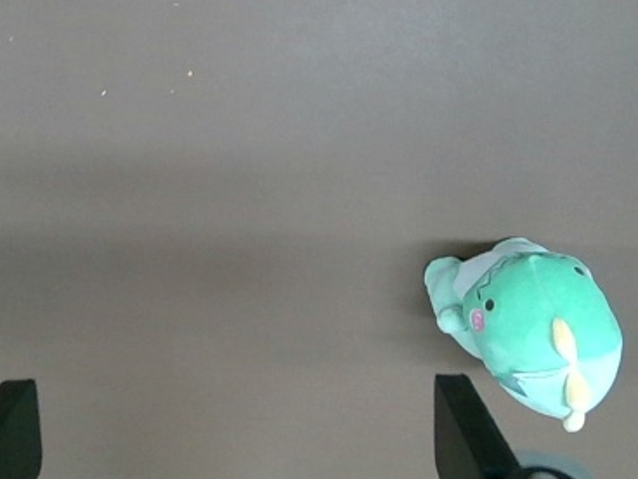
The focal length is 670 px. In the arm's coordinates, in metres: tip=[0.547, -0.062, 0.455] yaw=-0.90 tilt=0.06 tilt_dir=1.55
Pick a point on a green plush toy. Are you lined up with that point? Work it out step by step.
Green plush toy: pixel (522, 306)
Where the gripper would land: (286, 169)
Offset right in the picture ~ 0.163 m
Offset up in the picture ~ -0.076 m
Picture right, in the arm's axes = (cos(yaw), sin(yaw)) = (cos(-0.90), sin(-0.90)) = (0.622, -0.783)
Picture up, in the arm's axes = (-sin(yaw), cos(yaw)) = (0.783, 0.622)
Move = offset right * picture right + offset up * picture up = 0.163 * (0.622, -0.783) + (-0.076) * (0.783, 0.622) = (0.042, -0.175) m
Goal = tip + move = (0.547, -0.062) + (0.042, -0.175) = (0.589, -0.237) m
Length of the move = sqrt(0.042**2 + (-0.175)**2) = 0.180 m
Lined up (within 0.02 m)? 0.180 >= 0.02, so no
